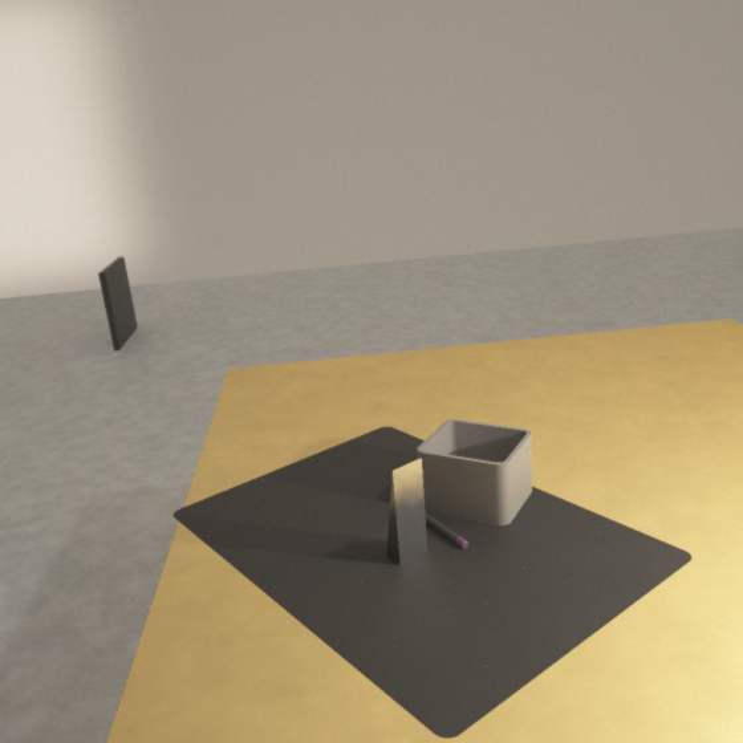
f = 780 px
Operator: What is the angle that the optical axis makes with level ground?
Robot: approximately 20 degrees
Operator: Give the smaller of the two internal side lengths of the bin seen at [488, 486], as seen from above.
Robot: approximately 9.6 cm
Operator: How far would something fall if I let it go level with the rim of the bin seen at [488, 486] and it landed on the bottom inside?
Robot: approximately 7.7 cm
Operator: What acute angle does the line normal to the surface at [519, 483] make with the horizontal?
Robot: approximately 0 degrees
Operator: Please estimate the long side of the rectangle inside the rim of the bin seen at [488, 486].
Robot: approximately 11.0 cm
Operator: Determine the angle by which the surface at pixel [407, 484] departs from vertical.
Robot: approximately 0 degrees
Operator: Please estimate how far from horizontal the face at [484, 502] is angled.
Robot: approximately 90 degrees
